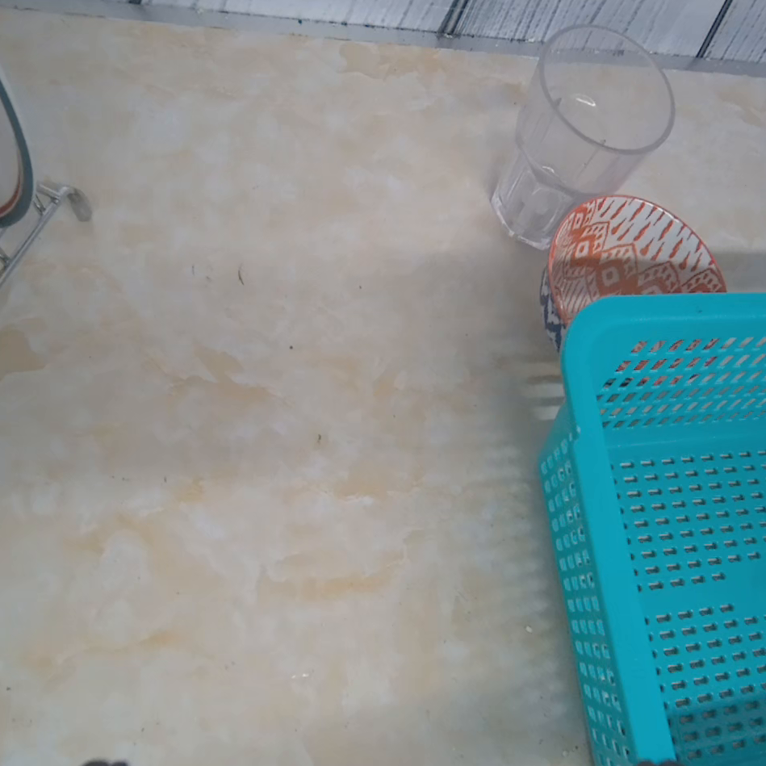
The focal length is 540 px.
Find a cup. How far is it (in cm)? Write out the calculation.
Pixel: (581, 169)
Edges: (518, 119), (640, 161)
Span in pixels = √((640 − 518)² + (161 − 119)²) = 129 px
Real span ≈ 7.0 cm
Depth = focal length × real span / span in pixels = 540 × 7.0 / 129 = 29.3 cm
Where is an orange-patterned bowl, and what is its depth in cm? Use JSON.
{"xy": [624, 247], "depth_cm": 33.5}
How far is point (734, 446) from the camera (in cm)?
36.0
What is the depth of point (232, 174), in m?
0.34
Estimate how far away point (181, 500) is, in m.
0.29
